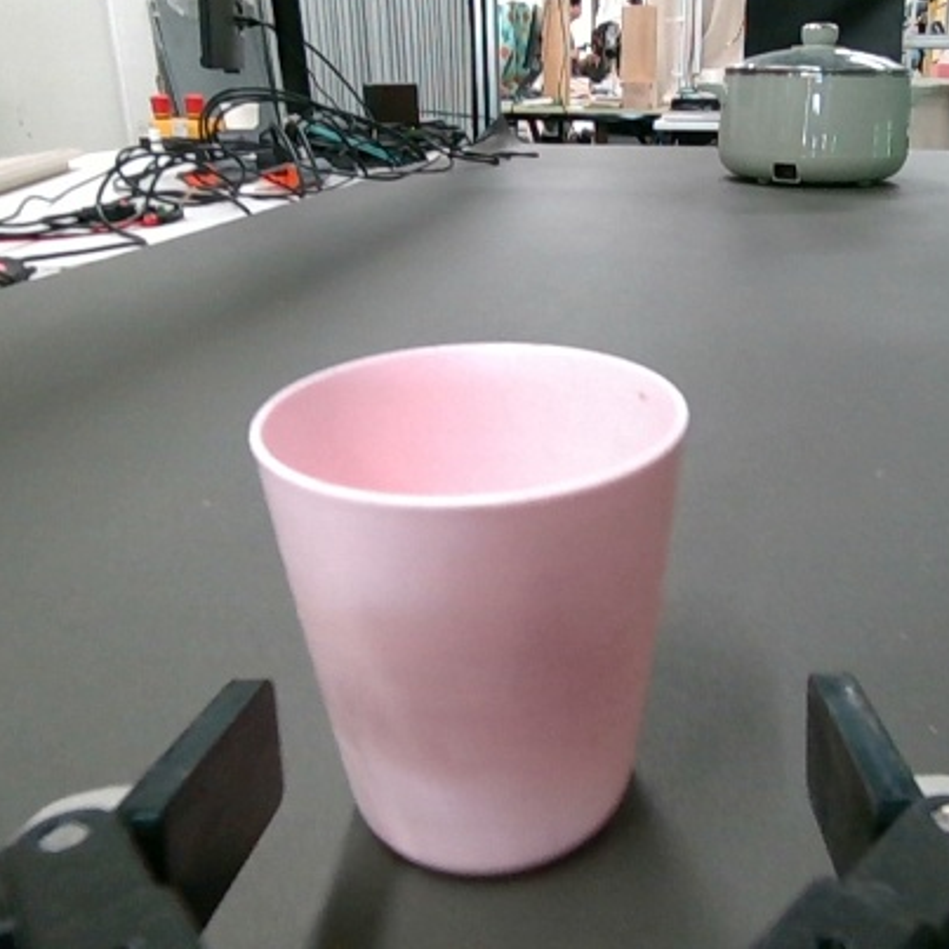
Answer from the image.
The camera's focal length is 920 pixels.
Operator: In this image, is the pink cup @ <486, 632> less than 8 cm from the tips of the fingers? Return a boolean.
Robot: True
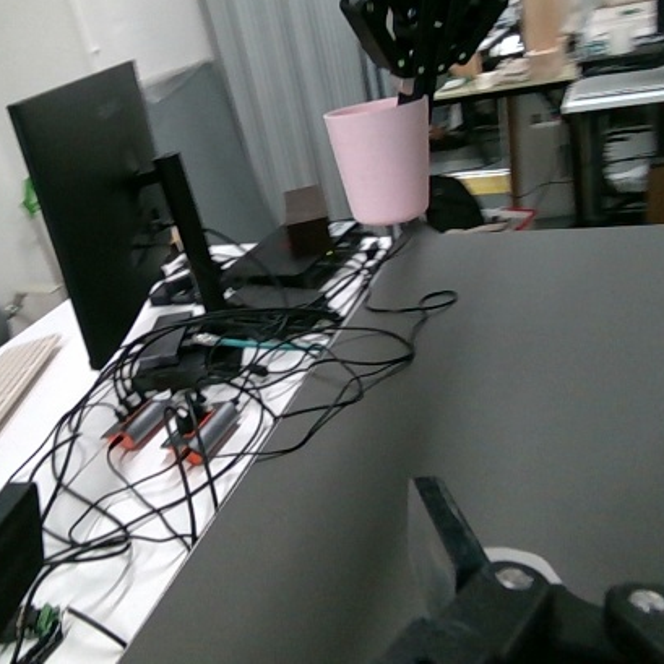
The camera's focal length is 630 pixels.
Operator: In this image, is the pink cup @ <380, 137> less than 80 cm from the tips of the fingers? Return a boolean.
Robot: True
